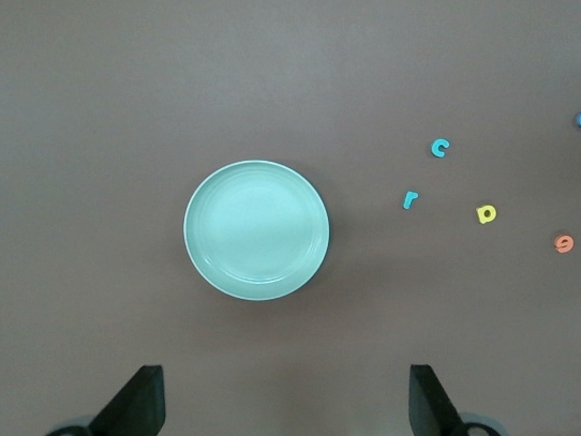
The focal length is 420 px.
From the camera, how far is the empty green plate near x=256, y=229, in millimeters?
592 millimeters

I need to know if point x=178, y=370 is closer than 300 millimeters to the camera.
No

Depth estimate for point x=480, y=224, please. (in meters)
0.591 meters

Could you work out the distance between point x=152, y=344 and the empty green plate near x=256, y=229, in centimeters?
24.1 centimeters

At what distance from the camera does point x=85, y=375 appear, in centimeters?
65.0 centimeters

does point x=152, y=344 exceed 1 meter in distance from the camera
No

